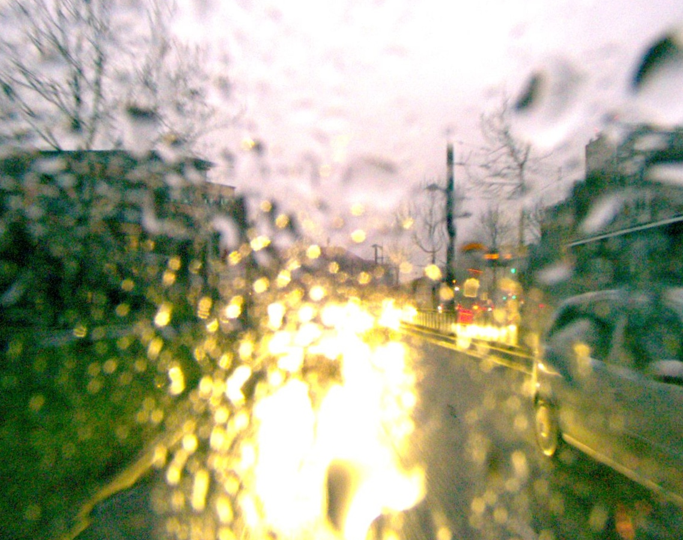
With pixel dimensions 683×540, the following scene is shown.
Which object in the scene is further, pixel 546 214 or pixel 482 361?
pixel 546 214

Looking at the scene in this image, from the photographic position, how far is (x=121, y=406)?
7.91m

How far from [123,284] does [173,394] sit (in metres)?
39.8

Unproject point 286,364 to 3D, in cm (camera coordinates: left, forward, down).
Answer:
(122, 1180, 208)

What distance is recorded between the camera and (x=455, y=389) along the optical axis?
1038 centimetres

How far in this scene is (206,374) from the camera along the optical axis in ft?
38.6

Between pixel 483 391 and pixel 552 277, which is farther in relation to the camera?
pixel 552 277

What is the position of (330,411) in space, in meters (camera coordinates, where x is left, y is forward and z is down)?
(0.19, 8.42, 2.21)

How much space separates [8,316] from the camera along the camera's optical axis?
26.3m

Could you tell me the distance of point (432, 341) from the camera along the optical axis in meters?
21.3

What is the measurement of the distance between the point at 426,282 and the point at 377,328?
6763mm

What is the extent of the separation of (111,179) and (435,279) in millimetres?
17634

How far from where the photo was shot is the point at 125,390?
948 centimetres

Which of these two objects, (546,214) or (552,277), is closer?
(552,277)

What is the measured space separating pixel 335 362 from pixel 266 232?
2881 centimetres

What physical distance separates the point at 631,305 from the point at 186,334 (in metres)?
18.3

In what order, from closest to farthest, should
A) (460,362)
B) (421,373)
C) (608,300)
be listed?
(608,300) → (421,373) → (460,362)

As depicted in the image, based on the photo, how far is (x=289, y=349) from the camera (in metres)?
12.0

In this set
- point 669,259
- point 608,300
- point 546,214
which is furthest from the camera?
point 546,214

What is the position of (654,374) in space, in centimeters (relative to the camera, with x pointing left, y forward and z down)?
(-306, 548, 105)

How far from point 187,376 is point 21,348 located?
8.04 metres

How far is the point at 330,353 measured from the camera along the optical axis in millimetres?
12065

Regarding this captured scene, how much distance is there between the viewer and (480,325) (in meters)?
17.7
